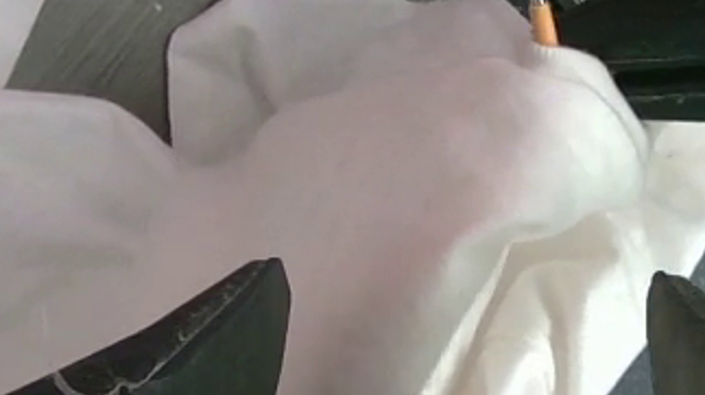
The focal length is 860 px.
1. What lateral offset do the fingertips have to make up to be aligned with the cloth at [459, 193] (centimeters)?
left: 0.1 centimetres
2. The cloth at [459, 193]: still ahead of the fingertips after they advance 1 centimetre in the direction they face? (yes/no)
yes
